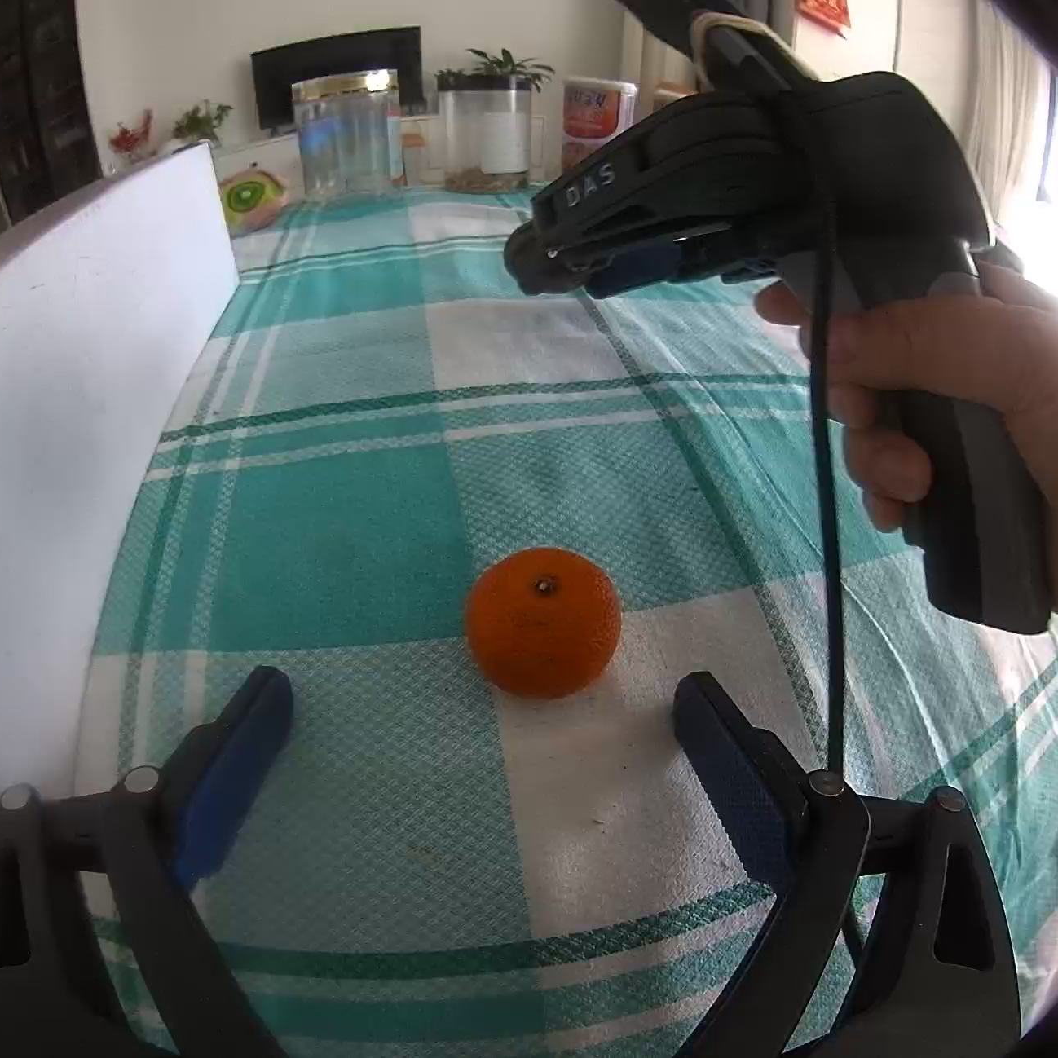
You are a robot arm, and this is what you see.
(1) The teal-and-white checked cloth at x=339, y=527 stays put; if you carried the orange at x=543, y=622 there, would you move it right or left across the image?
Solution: left
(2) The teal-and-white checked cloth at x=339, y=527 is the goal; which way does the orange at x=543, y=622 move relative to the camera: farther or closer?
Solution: farther
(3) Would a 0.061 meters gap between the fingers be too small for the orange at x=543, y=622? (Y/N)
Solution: N
